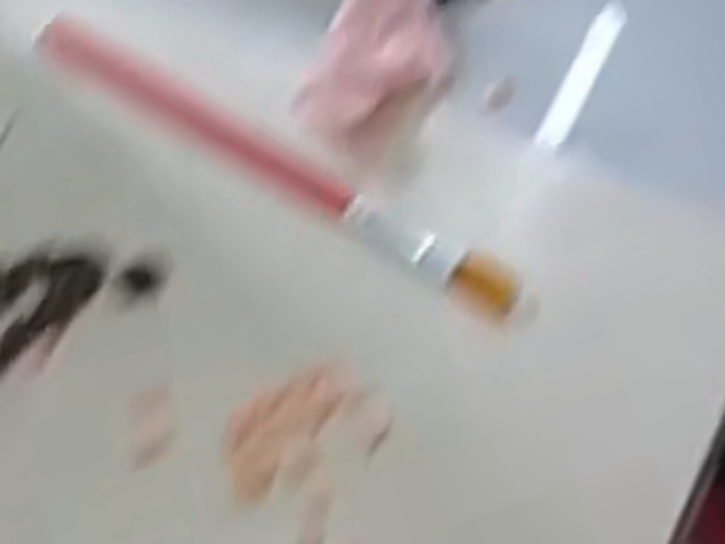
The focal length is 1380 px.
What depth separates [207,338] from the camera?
1.077ft

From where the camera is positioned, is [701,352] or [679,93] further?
[679,93]

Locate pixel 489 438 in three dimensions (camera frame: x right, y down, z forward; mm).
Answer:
(29, 37, 311)

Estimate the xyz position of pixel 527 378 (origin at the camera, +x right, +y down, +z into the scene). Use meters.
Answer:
(0.038, 0.024, 0.315)

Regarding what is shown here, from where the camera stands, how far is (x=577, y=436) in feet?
1.01

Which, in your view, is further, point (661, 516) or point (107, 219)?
point (107, 219)

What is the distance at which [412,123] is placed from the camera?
0.35m

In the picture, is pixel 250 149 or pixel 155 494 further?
pixel 250 149

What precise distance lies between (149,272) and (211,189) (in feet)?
0.09

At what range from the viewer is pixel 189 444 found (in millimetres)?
318

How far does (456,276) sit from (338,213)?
0.03m

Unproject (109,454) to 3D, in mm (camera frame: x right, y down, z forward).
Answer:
(-57, 41, 319)

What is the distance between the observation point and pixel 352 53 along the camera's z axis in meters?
0.34

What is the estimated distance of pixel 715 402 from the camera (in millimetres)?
308

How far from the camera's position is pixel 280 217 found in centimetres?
33.9

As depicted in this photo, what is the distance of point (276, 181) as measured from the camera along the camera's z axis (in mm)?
343

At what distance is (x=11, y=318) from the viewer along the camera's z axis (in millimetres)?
336

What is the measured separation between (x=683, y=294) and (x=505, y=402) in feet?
0.16

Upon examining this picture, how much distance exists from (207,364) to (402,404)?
0.05 meters

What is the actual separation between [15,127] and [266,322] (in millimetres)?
88

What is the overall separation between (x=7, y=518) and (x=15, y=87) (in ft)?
0.37
